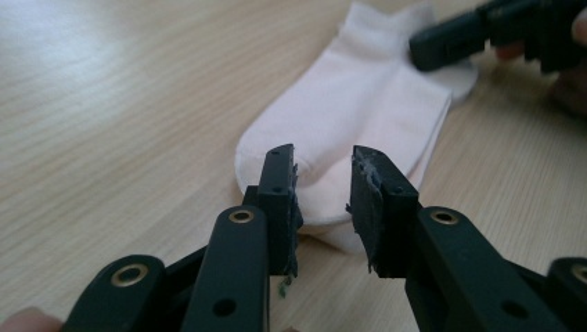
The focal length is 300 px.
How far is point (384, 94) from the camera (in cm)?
17.6
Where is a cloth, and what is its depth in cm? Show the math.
Location: (362, 100)
Edge pixels: (306, 72), (424, 171)
Size in the image = sqrt((424 - 306)**2 + (171 - 72)**2) = 154 px
Actual size ~ 8.4 cm
Distance = focal length * actual size / size in the image = 300 * 8.4 / 154 = 16.4 cm
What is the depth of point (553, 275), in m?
0.057
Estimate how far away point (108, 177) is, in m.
0.119
